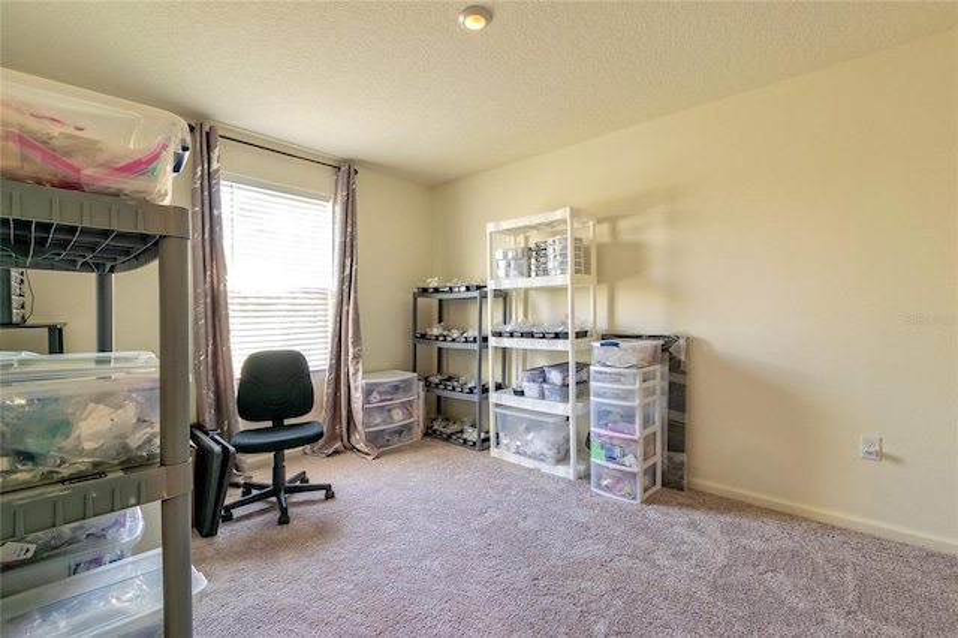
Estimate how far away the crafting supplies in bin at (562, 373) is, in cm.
312.7
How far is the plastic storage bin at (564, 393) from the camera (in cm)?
308.6
